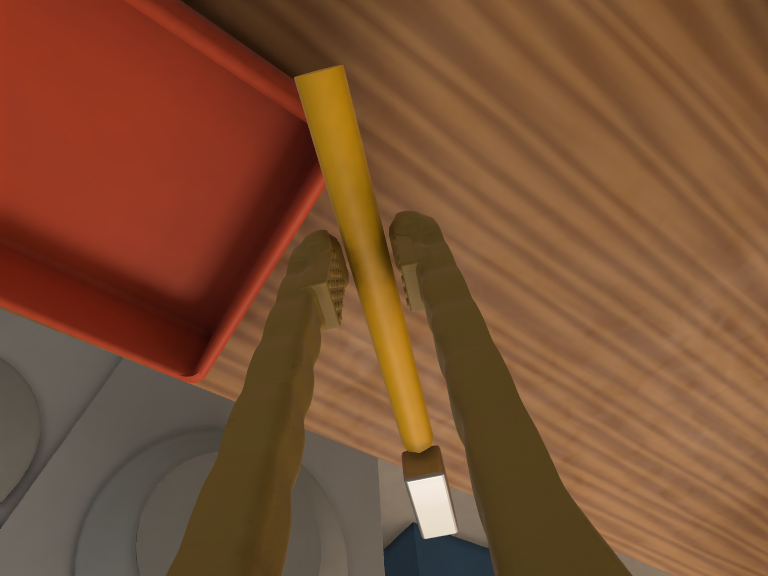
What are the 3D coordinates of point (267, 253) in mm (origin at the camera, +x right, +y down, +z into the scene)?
(-61, -18, 233)

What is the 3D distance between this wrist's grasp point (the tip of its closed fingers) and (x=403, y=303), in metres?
0.140

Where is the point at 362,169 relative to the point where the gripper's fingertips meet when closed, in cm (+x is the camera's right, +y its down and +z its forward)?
(-0.1, -2.7, -2.4)

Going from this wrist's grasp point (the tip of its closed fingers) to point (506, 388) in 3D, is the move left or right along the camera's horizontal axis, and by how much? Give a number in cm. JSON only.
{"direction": "right", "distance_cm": 2.9}

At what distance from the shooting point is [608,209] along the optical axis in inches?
11.19

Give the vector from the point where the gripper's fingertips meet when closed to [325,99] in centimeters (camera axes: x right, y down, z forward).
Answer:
(-1.2, -4.4, -3.8)

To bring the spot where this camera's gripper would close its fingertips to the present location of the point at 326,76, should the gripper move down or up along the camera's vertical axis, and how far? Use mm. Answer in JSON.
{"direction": "up", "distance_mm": 50}

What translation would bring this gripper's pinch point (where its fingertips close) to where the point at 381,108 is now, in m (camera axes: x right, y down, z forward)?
(0.005, -0.086, 0.073)

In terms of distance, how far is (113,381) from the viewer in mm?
986

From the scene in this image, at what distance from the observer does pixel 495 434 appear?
7.3cm

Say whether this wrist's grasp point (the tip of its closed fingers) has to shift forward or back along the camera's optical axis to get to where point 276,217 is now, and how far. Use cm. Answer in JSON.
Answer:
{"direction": "forward", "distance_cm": 9.2}

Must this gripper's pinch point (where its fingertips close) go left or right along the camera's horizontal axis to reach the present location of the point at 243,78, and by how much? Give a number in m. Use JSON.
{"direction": "left", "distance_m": 0.055}

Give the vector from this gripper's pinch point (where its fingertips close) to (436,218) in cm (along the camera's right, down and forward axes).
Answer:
(3.9, -3.1, 10.7)

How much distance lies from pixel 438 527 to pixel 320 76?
215 millimetres

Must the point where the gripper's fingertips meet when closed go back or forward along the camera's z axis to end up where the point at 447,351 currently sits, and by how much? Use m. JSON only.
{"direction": "back", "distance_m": 0.076}

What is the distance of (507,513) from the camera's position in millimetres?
60

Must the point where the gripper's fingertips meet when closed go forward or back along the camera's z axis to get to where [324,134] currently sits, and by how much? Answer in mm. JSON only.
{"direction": "back", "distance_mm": 32}

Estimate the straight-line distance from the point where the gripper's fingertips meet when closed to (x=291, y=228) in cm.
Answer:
6.8
